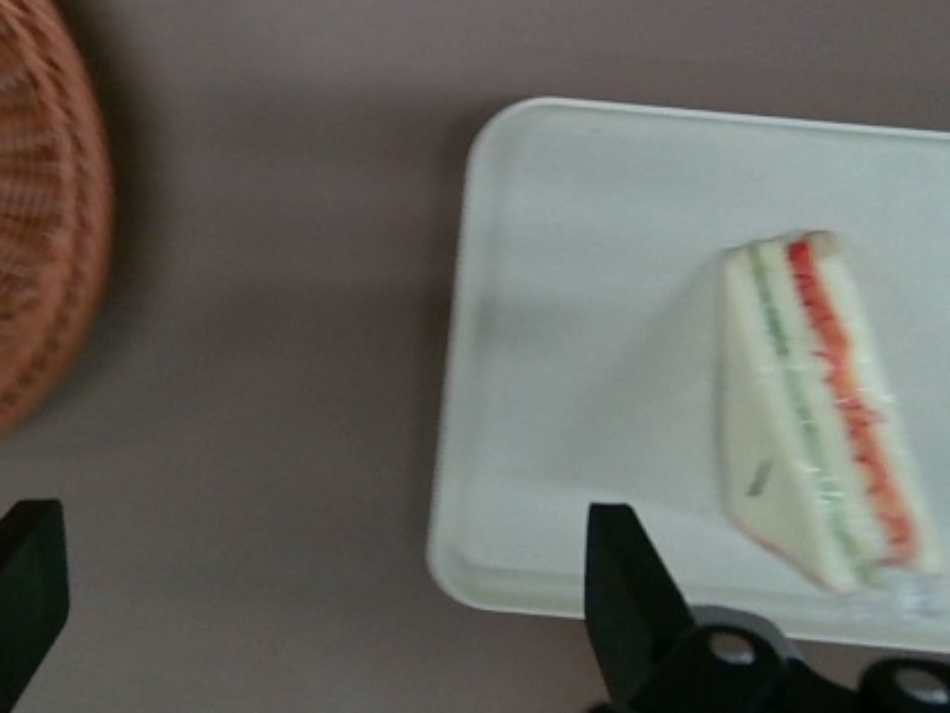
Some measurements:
Input: pointing line of jaws within 50 mm of the tray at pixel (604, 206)
(A) No
(B) Yes
Output: A
Input: After going 500 mm forward, am I still short of the tray?
(A) Yes
(B) No
Output: B
